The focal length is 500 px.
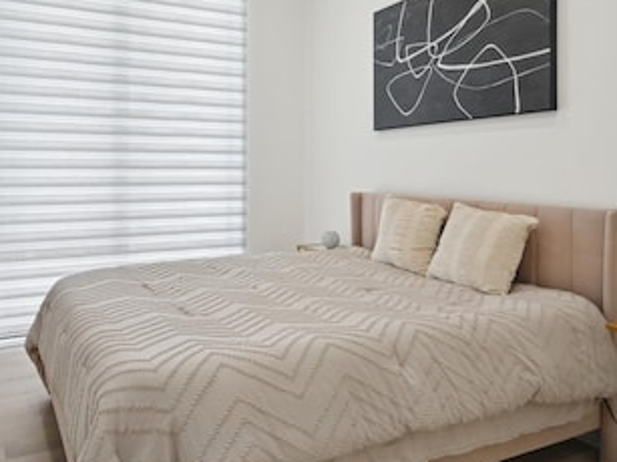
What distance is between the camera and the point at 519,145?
102 inches

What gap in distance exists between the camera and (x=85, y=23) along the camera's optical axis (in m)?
3.01

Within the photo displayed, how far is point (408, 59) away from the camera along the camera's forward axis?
305 centimetres

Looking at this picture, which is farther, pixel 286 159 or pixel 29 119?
pixel 286 159

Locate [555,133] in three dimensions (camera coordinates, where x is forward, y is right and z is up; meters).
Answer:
(2.45, 1.07, 0.46)

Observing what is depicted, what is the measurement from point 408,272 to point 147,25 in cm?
239

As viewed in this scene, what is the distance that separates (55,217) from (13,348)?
2.82 feet

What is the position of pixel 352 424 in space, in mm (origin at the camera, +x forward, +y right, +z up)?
(1475, 97, -518)

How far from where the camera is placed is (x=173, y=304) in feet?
6.03

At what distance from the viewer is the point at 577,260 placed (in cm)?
231

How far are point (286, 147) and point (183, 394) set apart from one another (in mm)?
2982

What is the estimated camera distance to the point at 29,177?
2.94 meters

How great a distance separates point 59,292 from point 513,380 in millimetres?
1756

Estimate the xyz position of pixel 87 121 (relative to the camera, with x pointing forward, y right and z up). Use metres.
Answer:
(3.10, -1.51, 0.75)

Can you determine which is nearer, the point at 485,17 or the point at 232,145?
the point at 485,17

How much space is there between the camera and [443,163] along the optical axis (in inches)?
117

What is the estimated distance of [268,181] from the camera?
3970 millimetres

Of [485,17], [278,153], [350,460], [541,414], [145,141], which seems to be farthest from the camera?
[278,153]

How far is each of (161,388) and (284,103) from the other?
10.2ft

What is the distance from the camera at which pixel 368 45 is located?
11.1 ft

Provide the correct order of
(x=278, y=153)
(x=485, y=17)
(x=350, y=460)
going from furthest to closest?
(x=278, y=153), (x=485, y=17), (x=350, y=460)

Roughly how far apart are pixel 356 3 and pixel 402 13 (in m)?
0.53

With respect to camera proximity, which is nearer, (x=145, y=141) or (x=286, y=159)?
(x=145, y=141)
